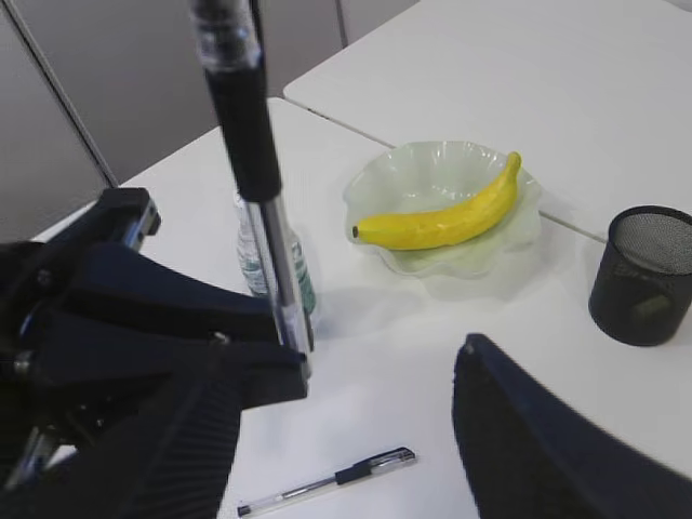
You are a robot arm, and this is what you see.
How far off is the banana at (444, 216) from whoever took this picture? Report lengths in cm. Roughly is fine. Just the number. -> 60
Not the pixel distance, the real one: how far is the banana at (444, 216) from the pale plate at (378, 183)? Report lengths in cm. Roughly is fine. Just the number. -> 10
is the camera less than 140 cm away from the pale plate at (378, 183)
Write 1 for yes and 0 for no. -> 1
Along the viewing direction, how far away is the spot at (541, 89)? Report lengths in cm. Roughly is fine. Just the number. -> 82
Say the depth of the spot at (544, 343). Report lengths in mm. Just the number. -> 512
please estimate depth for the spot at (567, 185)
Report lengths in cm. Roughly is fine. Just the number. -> 66
